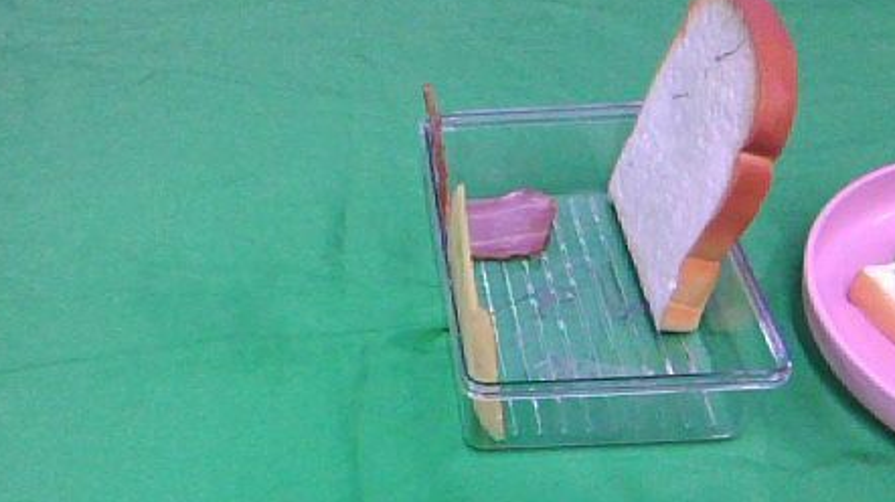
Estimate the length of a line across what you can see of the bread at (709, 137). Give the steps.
Physical size ~ 13.5 cm
Endpoints: (644, 288), (769, 0)
Apparent size = sqrt((769 - 644)**2 + (288 - 0)**2) = 314 px
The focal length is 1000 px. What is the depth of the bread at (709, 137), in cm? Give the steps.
Distance from the camera = focal length * physical size / apparent size = 1000 * 13.5 / 314 = 43.0 cm
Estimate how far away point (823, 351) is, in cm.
46.0
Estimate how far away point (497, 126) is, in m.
0.525
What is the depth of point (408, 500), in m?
0.423
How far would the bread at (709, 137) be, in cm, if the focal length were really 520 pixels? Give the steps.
Distance from the camera = focal length * physical size / apparent size = 520 * 13.5 / 314 = 22.4 cm
